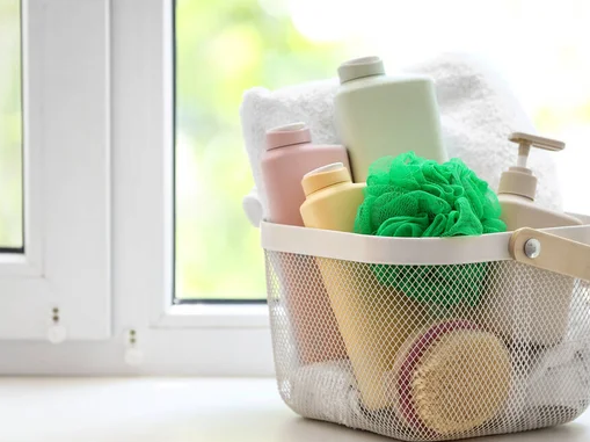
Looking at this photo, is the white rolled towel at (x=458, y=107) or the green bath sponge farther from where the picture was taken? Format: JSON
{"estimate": "white rolled towel"}
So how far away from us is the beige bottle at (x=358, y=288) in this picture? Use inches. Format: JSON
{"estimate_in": 41.3}
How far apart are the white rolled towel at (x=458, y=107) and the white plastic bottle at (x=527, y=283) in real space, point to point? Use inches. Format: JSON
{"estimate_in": 9.5}
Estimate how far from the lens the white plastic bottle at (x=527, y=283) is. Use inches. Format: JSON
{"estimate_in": 41.3}
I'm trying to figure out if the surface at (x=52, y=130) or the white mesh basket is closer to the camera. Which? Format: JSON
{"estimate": "white mesh basket"}
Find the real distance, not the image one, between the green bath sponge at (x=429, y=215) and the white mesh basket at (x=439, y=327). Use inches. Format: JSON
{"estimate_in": 3.5}
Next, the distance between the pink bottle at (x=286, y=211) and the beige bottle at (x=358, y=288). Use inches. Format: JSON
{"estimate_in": 4.4}
